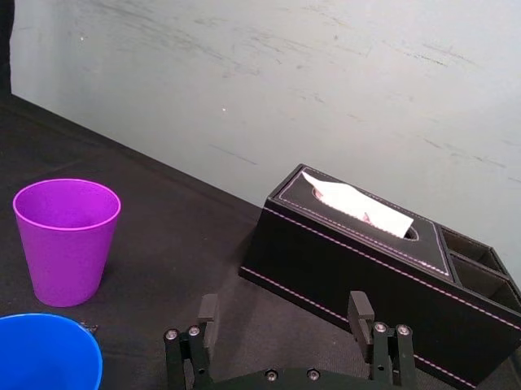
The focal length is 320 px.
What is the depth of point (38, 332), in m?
0.149
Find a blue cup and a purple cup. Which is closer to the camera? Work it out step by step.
Blue cup: pixel (50, 353), depth ~ 15.5 cm
Purple cup: pixel (66, 215), depth ~ 25.2 cm
Comparison: 15.5 < 25.2
Closer: blue cup
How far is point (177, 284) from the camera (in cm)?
29.5
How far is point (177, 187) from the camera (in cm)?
44.2
